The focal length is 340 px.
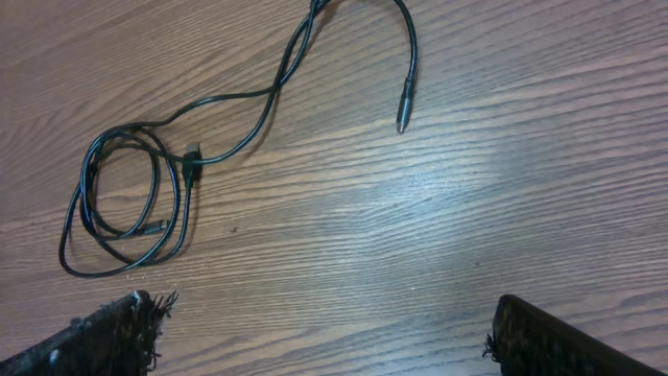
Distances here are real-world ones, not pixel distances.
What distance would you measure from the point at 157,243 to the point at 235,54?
0.672 feet

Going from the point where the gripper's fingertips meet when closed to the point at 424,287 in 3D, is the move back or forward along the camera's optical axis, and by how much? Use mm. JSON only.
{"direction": "forward", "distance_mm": 171}

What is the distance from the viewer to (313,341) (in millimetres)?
286

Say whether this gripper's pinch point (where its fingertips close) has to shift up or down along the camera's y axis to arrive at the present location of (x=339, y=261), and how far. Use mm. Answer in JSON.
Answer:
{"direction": "down", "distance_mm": 29}

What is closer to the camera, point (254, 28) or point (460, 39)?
point (460, 39)

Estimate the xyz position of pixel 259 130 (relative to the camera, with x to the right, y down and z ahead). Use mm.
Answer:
(-67, -53, 318)

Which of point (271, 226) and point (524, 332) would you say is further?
point (271, 226)

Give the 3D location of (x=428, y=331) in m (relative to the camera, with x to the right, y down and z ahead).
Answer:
(0.075, 0.113, 0.261)

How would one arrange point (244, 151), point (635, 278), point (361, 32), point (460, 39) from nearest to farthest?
point (635, 278), point (460, 39), point (361, 32), point (244, 151)

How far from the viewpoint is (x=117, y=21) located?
1.319 ft

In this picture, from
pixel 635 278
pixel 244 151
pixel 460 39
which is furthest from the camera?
pixel 244 151

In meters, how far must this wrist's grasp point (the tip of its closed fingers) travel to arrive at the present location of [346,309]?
0.199

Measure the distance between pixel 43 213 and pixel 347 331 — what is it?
1.266 ft

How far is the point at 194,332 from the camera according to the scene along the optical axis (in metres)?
0.321

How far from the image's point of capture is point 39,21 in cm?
44.4

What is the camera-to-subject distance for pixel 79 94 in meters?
0.406

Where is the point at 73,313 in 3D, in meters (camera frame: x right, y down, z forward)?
(-0.282, 0.140, 0.367)

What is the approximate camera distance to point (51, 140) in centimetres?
41.1

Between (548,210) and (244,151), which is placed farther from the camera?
(244,151)

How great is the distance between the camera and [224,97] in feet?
1.116

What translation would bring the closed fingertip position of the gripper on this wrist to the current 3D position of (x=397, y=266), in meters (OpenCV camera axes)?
(0.054, 0.030, 0.179)

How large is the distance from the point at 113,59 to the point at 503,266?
1.518ft

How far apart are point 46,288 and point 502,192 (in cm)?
48.7

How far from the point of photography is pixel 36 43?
0.441 meters

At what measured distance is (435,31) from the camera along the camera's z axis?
0.942ft

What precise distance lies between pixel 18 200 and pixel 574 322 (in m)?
0.591

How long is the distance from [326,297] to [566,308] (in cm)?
17.8
